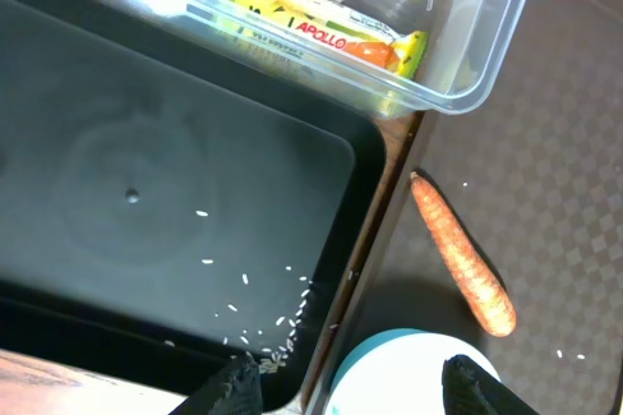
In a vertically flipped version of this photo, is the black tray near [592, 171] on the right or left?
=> right
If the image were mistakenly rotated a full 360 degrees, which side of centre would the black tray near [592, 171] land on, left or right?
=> right
